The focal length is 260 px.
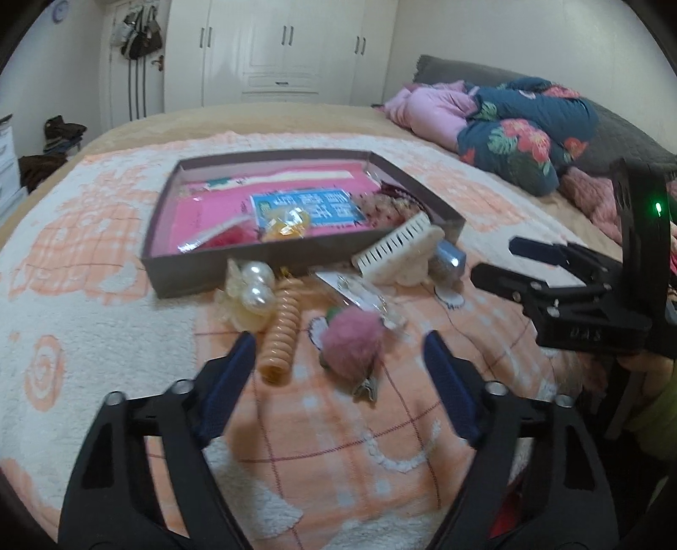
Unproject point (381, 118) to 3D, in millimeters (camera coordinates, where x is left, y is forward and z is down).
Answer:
(-235, 1234, -822)

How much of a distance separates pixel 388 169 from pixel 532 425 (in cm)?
37.1

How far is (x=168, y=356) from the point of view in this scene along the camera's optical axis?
12.7 centimetres

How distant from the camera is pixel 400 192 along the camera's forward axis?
0.979ft

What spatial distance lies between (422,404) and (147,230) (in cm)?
22.5

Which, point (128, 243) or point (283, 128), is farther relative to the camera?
point (283, 128)

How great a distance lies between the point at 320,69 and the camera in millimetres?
2092

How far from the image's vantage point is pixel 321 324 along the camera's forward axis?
16.9 centimetres

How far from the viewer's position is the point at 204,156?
0.301m

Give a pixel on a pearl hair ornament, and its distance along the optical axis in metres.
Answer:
(254, 286), 0.142 metres

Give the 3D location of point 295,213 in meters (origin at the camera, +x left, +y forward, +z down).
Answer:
(0.042, 0.249, -0.055)

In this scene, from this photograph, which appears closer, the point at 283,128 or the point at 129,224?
the point at 129,224

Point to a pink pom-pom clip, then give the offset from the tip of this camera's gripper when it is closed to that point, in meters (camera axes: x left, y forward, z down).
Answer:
[353,341], offset (-0.008, -0.004, 0.001)

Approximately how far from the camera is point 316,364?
145mm

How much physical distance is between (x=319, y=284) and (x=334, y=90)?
285.9 cm

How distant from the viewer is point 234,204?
275 mm

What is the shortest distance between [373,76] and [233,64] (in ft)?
4.969

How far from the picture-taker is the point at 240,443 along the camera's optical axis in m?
0.100

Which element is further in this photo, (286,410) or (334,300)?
(334,300)

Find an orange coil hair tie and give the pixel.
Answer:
[282,334]
